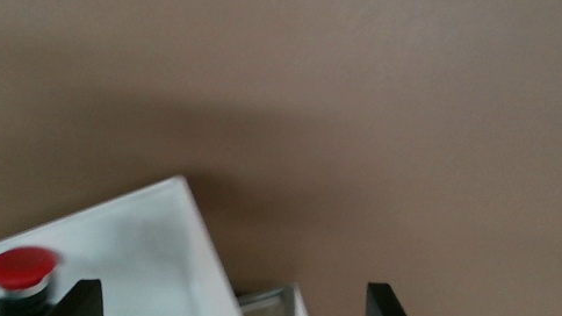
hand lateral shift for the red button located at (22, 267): 5.5 inches to the left.
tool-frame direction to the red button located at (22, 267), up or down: Down.
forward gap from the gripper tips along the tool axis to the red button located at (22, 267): 4.3 inches.
